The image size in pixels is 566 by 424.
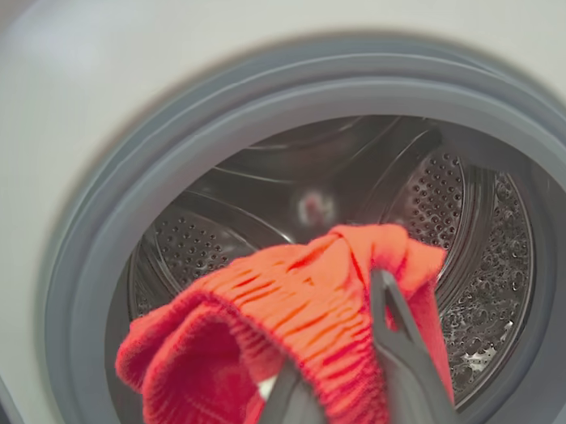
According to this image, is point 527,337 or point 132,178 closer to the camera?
point 132,178

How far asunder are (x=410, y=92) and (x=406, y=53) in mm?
16

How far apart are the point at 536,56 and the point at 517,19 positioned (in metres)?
0.02

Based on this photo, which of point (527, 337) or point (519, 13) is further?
point (527, 337)

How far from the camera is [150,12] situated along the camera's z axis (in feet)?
0.51

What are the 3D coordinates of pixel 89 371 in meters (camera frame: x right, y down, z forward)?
(-0.088, 0.075, 0.200)

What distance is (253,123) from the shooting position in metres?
0.17

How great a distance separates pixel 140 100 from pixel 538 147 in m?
0.17

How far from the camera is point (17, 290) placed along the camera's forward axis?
0.19 meters

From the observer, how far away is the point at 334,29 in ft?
0.51

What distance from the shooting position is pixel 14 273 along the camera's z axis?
184 millimetres

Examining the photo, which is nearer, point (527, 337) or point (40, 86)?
point (40, 86)

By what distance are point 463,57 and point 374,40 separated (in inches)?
1.55

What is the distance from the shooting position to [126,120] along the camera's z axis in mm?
167

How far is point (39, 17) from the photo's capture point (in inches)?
6.02

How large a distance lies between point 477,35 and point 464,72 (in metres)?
0.02

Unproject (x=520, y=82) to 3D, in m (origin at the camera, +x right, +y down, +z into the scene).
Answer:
(0.105, -0.058, 0.162)

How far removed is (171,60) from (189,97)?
0.049 feet

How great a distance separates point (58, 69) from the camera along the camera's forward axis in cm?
16.1

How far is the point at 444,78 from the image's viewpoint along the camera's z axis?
0.16 meters

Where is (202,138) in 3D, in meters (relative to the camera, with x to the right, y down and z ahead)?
(-0.032, -0.029, 0.170)
